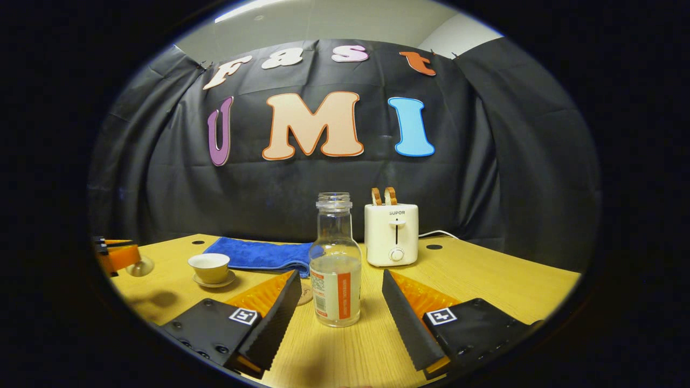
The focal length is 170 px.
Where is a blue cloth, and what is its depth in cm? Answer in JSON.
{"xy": [267, 256], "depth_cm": 41.0}
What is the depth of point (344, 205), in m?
0.20
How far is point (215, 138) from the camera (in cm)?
57.9
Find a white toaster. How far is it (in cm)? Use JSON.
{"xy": [391, 220], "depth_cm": 40.2}
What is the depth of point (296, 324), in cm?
19.1
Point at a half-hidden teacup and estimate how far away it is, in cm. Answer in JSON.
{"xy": [209, 263], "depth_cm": 24.1}
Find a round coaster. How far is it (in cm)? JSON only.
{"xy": [308, 289], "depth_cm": 31.1}
